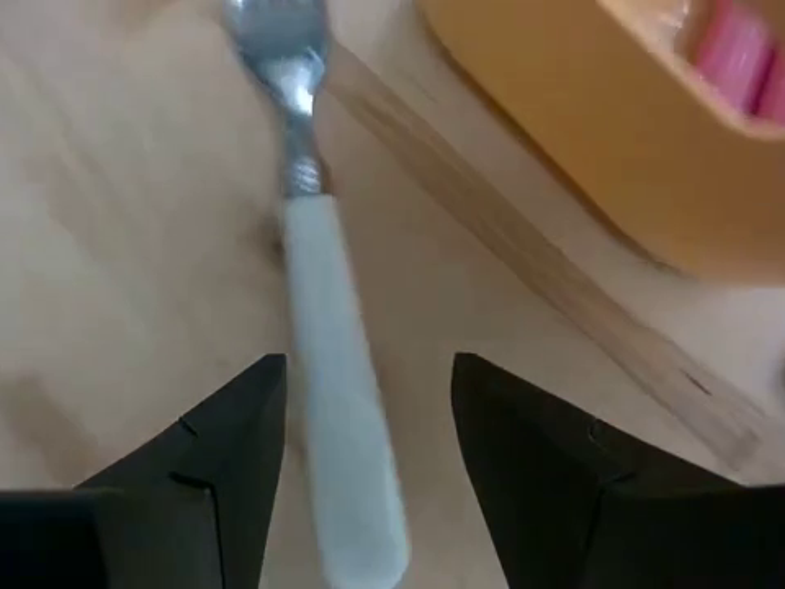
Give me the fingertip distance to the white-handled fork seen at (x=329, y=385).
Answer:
13mm
